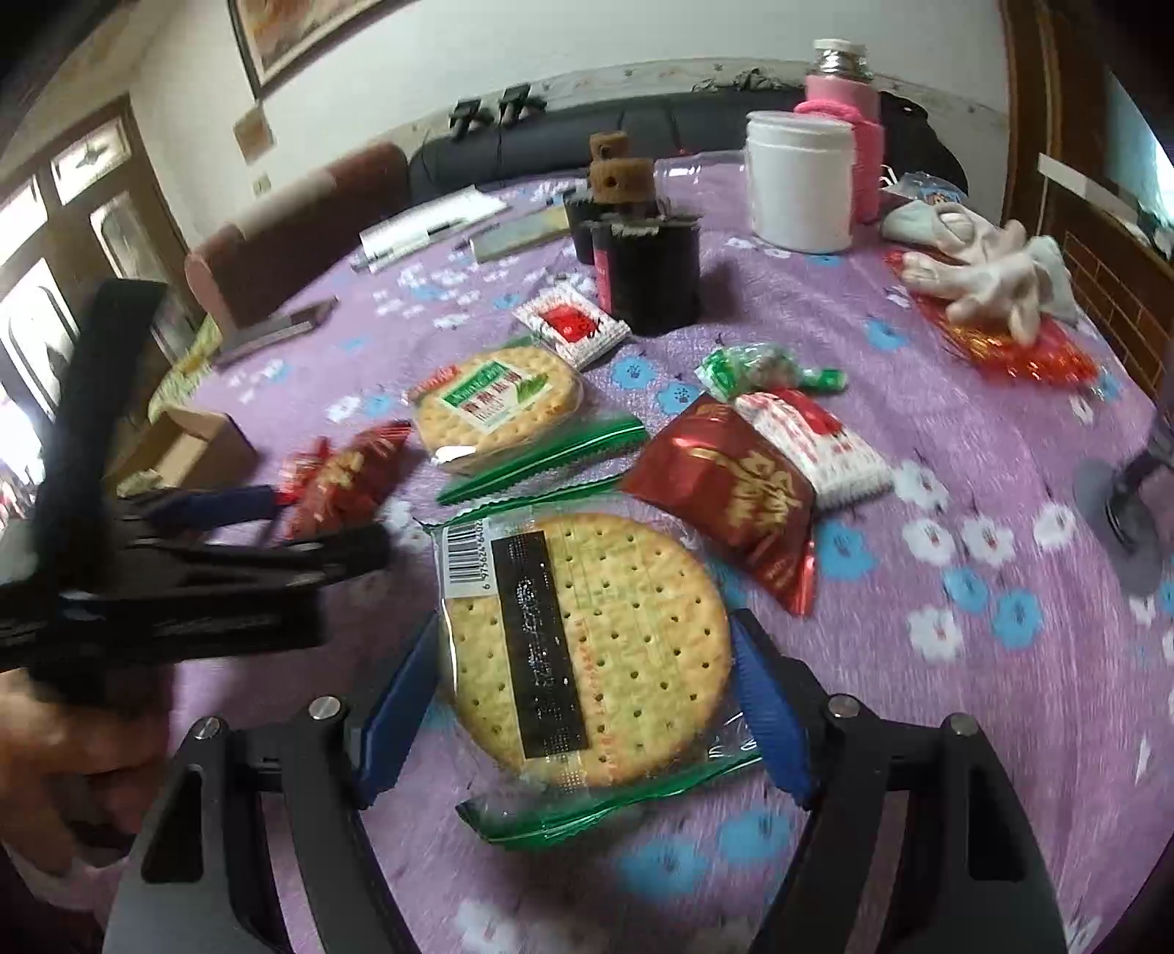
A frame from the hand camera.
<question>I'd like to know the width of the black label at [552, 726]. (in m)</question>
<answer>0.015 m</answer>
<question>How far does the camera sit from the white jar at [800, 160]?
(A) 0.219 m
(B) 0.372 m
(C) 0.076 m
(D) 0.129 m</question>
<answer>A</answer>
